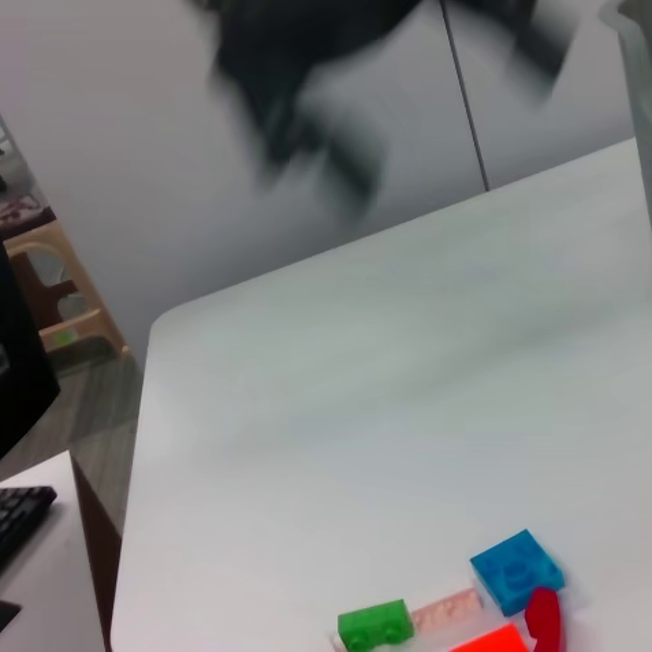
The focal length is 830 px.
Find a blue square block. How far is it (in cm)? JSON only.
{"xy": [511, 569], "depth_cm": 38.0}
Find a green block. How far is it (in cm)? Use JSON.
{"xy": [369, 628], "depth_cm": 37.5}
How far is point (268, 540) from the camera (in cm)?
46.2
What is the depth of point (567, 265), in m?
0.61
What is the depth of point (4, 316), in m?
0.85
